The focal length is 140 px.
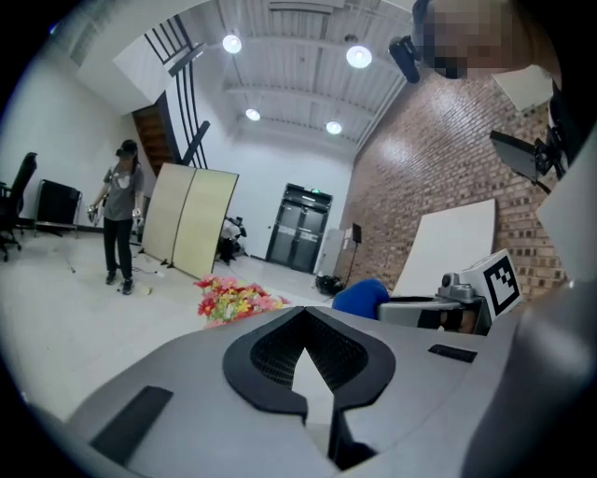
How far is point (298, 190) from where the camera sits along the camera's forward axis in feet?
17.80

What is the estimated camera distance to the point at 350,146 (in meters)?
5.47

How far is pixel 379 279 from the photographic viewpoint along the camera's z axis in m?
2.07

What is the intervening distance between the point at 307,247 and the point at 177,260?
4237mm

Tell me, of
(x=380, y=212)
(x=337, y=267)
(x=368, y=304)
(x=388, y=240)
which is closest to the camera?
(x=368, y=304)

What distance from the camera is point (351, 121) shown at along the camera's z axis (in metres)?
4.34

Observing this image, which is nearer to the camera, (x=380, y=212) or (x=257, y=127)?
(x=380, y=212)

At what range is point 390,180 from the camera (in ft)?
7.97

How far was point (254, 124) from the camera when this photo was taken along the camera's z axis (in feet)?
16.79

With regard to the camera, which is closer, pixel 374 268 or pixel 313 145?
pixel 374 268

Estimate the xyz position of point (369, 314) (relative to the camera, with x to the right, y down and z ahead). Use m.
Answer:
(0.073, 0.084, 0.136)

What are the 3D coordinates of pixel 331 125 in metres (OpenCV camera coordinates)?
(0.962, -3.827, 4.047)

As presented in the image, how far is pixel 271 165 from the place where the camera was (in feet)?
17.21

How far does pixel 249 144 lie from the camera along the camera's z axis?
5.13 meters

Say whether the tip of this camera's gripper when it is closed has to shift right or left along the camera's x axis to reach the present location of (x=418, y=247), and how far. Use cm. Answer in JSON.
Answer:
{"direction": "right", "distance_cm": 124.4}

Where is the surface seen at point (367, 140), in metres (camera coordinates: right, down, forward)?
(2.353, -3.596, 4.380)

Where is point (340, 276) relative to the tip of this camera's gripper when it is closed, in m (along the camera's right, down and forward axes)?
(1.033, 1.036, 3.671)

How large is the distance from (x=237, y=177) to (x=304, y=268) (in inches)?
165.67

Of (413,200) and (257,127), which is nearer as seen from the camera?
(413,200)

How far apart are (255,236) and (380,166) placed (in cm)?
465.6

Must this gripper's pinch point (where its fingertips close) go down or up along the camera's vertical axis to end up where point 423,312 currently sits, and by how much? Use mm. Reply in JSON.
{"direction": "down", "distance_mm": 23}

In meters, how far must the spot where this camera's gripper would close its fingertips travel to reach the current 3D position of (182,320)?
1.79

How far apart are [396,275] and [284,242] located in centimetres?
425.3

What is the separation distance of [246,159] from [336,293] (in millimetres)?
5848

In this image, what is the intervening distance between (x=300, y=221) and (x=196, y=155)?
4.03 meters

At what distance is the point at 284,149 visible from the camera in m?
5.28

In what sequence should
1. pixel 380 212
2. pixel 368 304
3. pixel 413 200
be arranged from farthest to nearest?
pixel 380 212 → pixel 413 200 → pixel 368 304
